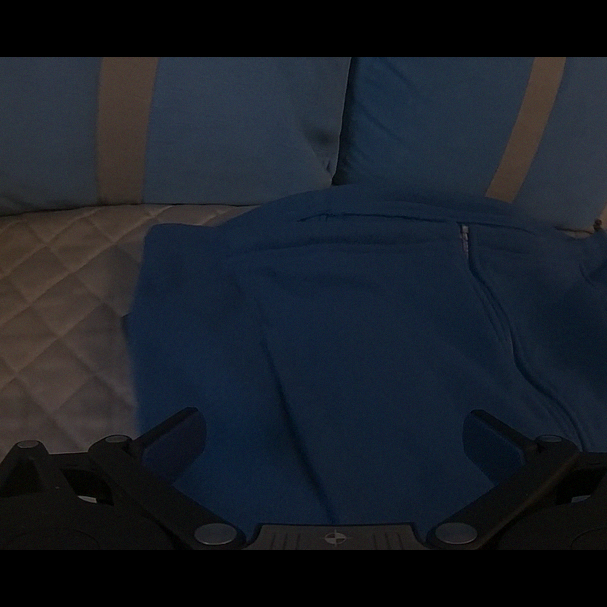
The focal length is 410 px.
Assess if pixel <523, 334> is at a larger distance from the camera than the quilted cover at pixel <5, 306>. Yes
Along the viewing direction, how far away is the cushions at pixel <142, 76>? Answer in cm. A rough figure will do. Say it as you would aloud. Twenty-four centimetres
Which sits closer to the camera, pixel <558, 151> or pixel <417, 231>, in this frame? Pixel <417, 231>
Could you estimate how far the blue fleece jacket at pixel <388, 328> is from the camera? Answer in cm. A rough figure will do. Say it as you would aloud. Twenty-seven centimetres
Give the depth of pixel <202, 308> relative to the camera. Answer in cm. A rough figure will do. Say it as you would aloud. Twenty-three centimetres
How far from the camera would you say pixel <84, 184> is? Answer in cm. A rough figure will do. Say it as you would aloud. Twenty-eight centimetres
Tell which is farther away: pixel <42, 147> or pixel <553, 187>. Pixel <553, 187>
